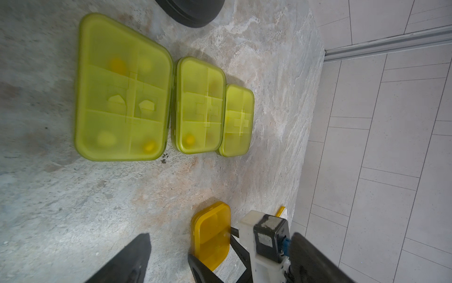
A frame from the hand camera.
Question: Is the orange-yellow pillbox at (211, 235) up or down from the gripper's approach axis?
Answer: down

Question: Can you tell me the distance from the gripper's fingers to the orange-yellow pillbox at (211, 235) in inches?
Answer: 6.4 inches

